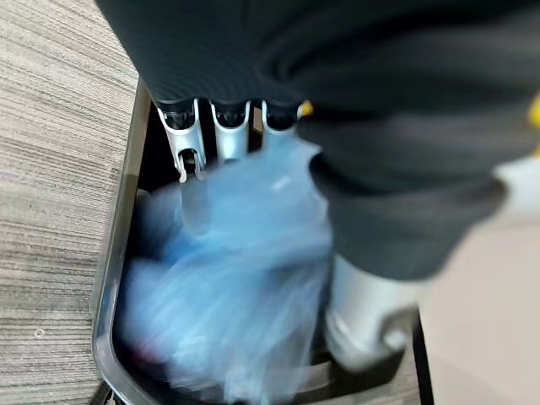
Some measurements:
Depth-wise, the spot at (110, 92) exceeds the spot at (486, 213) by 50.1 centimetres.
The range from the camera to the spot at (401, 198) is 6.6 centimetres.
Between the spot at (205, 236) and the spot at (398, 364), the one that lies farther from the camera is the spot at (398, 364).
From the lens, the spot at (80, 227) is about 49.5 centimetres away.
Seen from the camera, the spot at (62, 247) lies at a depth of 47.5 centimetres.
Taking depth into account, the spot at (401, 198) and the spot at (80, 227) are 58.5 centimetres apart.
